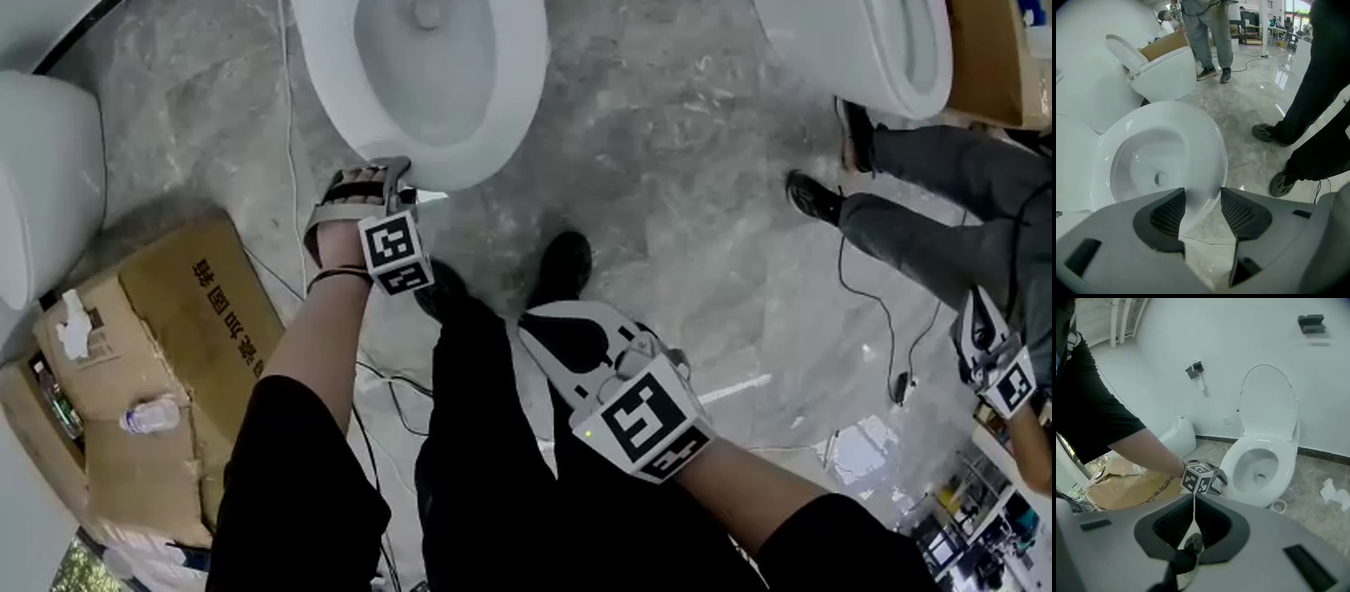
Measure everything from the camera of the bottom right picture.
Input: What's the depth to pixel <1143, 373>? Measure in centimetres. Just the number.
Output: 124.4
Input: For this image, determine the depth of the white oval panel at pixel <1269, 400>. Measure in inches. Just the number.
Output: 18.5
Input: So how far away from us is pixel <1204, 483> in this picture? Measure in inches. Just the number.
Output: 10.4
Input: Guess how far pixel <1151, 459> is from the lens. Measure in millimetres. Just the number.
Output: 233
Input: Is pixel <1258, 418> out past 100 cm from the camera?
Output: No
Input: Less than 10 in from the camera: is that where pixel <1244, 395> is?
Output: No
